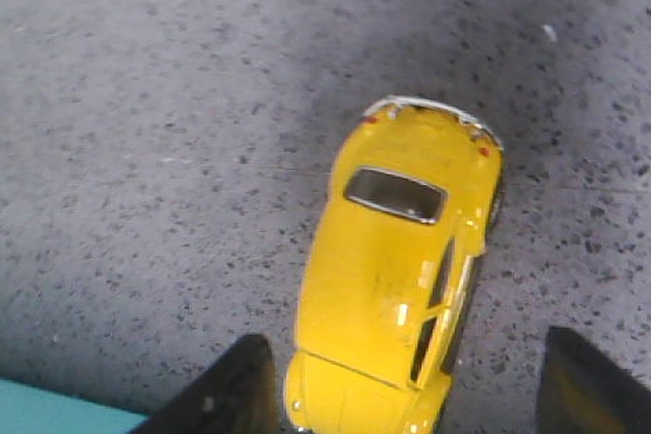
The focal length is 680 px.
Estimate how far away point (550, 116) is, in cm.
18.8
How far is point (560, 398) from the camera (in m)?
0.10
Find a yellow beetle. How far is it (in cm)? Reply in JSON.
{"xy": [413, 205], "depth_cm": 17.3}
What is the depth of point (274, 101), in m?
0.21
